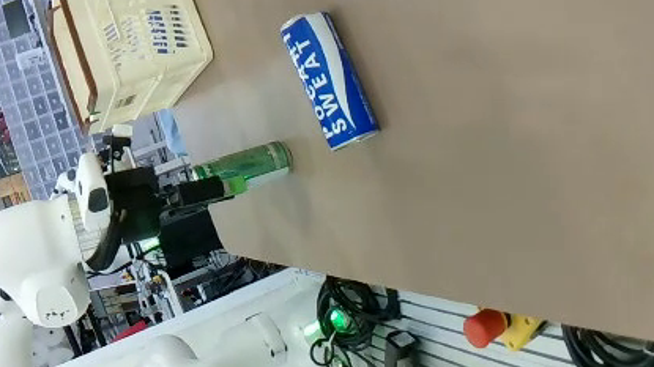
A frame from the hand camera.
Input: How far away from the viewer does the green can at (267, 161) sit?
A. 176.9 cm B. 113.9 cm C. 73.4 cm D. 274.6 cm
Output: C
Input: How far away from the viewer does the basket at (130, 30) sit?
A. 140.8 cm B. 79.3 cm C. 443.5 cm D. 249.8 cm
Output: B
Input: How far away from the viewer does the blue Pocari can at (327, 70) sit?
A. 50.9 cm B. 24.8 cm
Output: A
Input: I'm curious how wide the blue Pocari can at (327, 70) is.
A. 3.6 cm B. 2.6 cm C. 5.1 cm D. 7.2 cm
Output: C
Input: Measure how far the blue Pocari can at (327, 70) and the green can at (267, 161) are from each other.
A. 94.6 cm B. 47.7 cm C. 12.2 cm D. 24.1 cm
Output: D
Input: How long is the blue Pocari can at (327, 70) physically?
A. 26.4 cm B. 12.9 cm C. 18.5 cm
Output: B
